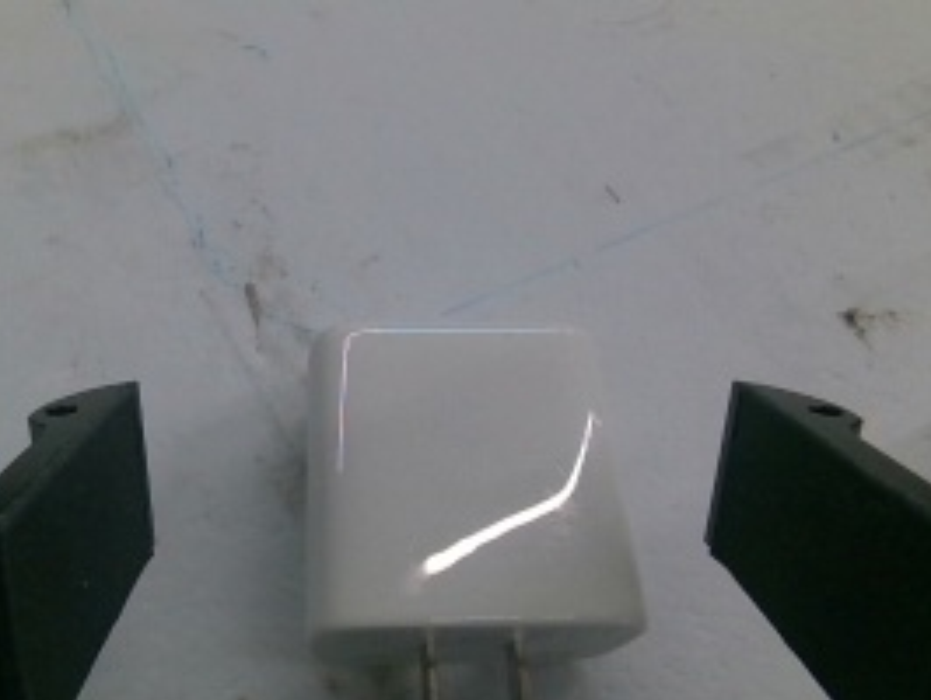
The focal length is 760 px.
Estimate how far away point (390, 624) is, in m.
0.101
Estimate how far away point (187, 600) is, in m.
0.127
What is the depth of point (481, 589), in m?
0.103
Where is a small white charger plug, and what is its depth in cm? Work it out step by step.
Position in the image: (474, 509)
Edges: (306, 546), (631, 546)
Size in the image = 631 − 306 = 325 px
Actual size ≈ 4.6 cm
Depth = focal length × actual size ÷ size in the image = 760 × 4.6 ÷ 325 = 10.8 cm
